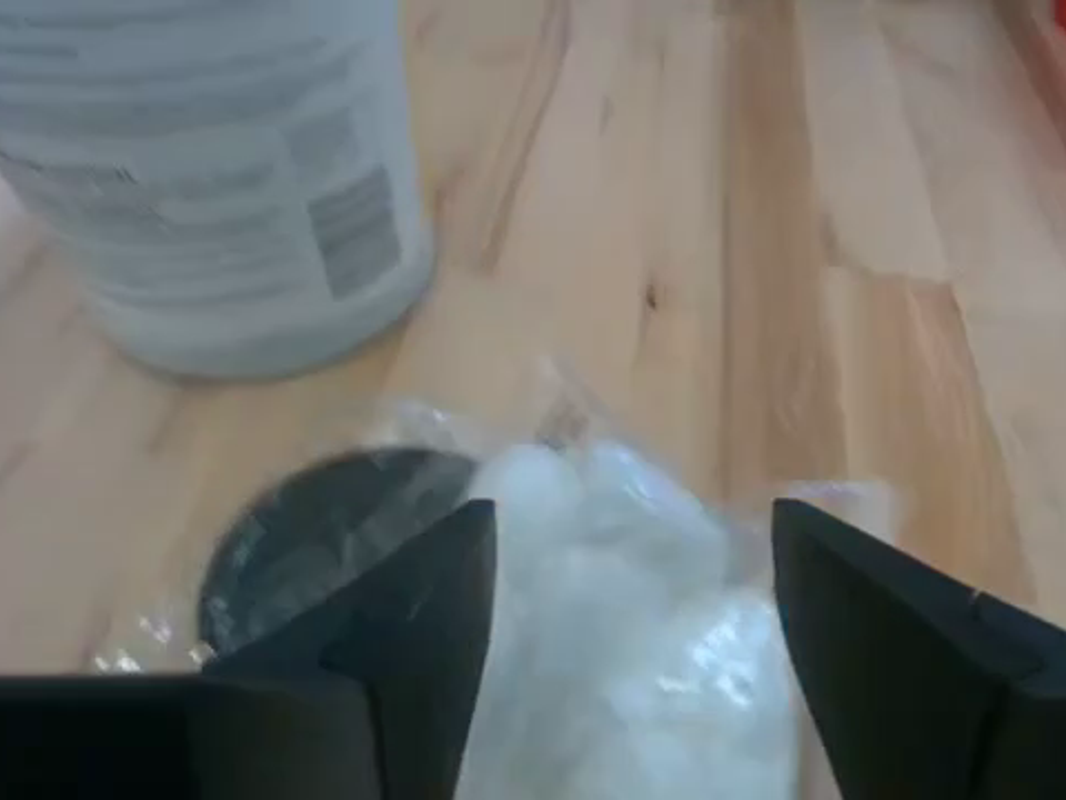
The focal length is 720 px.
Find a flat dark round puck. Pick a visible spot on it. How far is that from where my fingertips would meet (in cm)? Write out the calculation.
Where the fingertips would meet: at (646, 532), depth: about 11.0 cm
Flat dark round puck: at (320, 534), depth: about 17.1 cm
Forward = object depth - fingertip depth = 17.1 - 11.0 = 6.1 cm
Right of the fingertips: about -7.2 cm
Down from the fingertips: about 1.1 cm
Total distance = sqrt(forward^2 + right^2 + down^2) = sqrt(6.1^2 + (-7.2)^2 + 1.1^2) = 9.5 cm
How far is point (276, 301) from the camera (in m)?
0.184
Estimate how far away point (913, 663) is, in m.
0.070
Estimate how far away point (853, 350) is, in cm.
22.6
